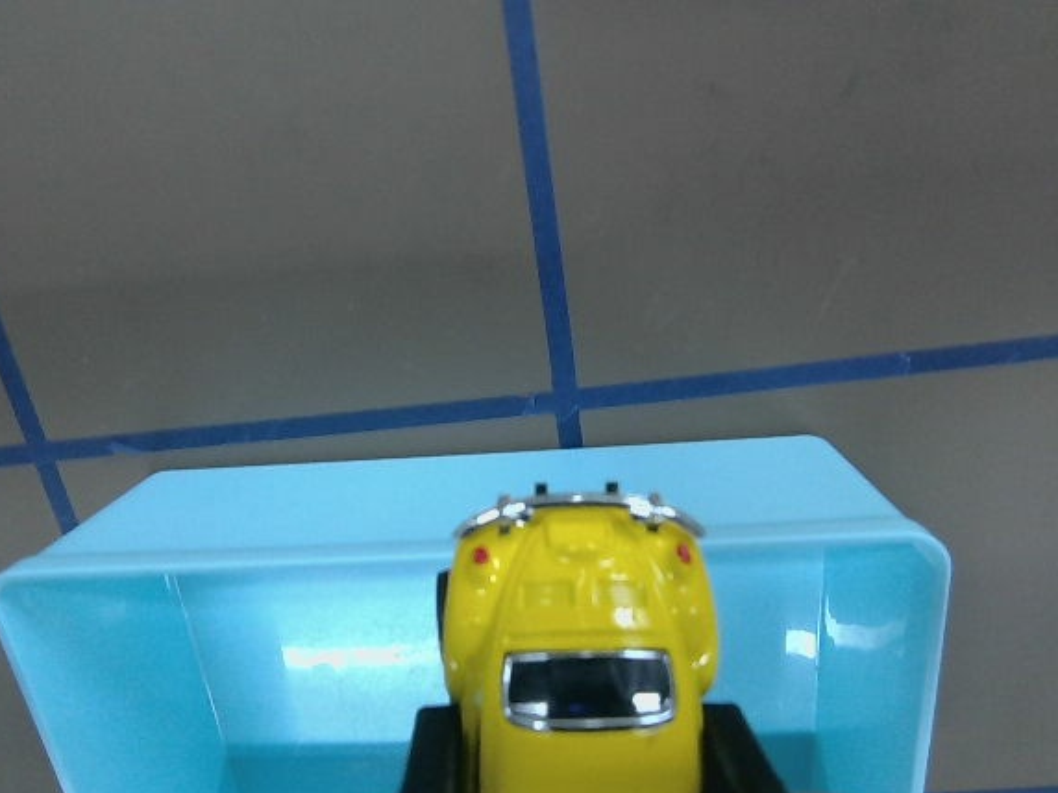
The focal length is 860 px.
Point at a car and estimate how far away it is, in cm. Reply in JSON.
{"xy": [574, 599], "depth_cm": 13.9}
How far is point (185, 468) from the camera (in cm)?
39.0
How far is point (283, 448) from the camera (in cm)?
38.2
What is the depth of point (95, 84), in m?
0.326
